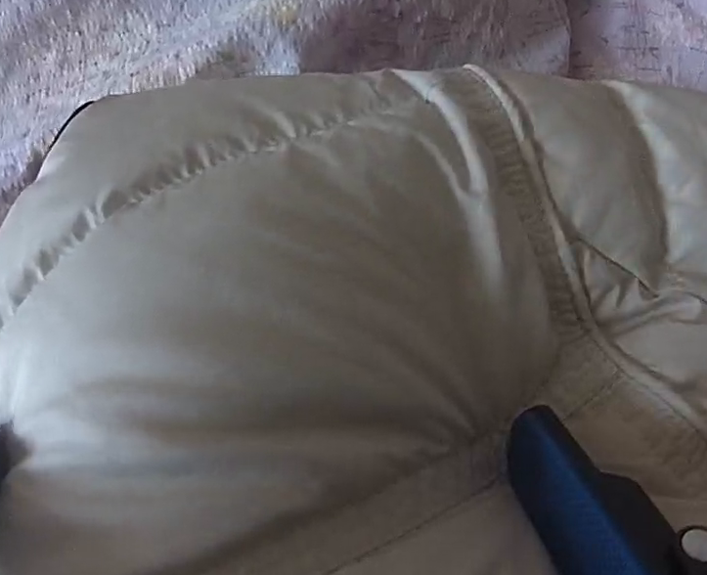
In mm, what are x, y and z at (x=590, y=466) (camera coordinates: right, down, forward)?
(42, 31, 95)

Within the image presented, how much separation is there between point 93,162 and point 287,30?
95 mm

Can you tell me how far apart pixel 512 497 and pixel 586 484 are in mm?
19

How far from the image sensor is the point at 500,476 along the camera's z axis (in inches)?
4.29

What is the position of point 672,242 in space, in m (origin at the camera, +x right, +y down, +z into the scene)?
(0.079, -0.010, 0.133)

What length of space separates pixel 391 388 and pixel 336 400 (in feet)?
0.034

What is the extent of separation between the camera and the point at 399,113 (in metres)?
0.129

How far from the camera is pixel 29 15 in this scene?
7.49 inches

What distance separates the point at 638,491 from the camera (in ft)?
0.289

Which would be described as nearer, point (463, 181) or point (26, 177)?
point (463, 181)

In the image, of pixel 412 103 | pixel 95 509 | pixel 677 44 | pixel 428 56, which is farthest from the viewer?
pixel 677 44

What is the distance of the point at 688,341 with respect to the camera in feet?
0.393

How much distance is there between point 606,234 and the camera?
0.130 m

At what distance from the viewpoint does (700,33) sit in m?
0.232

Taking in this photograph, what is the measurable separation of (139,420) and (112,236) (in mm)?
38

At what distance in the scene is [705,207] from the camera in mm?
132

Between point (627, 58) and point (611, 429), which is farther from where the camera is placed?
point (627, 58)

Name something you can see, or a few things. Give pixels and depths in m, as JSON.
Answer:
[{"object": "puffy cream-white quilted jacket", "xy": [314, 364], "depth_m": 0.096}]
